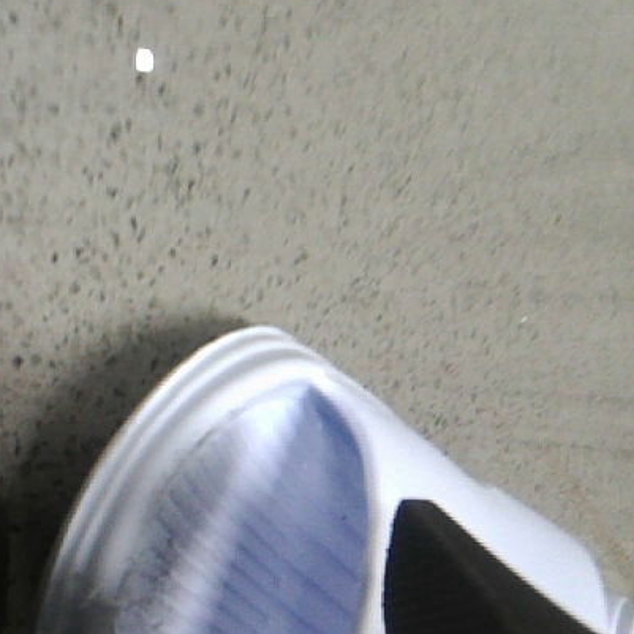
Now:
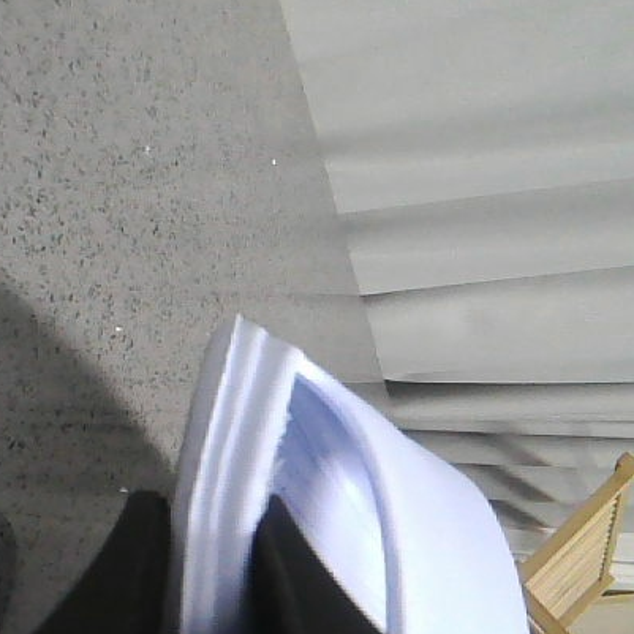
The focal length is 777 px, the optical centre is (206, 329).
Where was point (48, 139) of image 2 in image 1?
[470, 130]
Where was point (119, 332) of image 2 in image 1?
[525, 323]
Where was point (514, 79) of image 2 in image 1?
out of view
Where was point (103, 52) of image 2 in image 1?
[518, 41]
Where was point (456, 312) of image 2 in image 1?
out of view
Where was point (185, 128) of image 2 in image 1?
[589, 113]
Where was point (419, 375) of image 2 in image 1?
out of view
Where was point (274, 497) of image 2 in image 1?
moved
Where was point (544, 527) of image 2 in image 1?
out of view
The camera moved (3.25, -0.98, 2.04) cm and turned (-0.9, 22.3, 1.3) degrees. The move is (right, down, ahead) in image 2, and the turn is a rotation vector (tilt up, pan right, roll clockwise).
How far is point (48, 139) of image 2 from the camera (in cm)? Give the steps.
Same point in image 1: (470, 130)
Lens distortion: small
Without the rotation = (470, 130) rotated by (0.9, -22.3, -1.3) degrees = (154, 125)
Disparity in x = 154 - 48 = 106 px
Pixels from centre = 154 - 206 = -52 px
Depth = (focal length * move right - pixels from centre * move ahead) / disparity = (777 * 3.25 - (-52) * 2.04) / 106 = (2525.25 - (-106.08)) / 106 = 2631.33 / 106 = 24.8 cm
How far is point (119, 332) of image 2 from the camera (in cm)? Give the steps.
Same point in image 1: (525, 323)
Lens distortion: small
Without the rotation = (525, 323) rotated by (0.9, -22.3, -1.3) degrees = (206, 308)
Disparity in x = 206 - 119 = 87 px
Pixels from centre = 206 - 206 = 0 px
Depth = (focal length * move right - pixels from centre * move ahead) / disparity = (777 * 3.25 - 0 * 2.04) / 87 = (2525.25 - 0) / 87 = 2525.25 / 87 = 29.0 cm
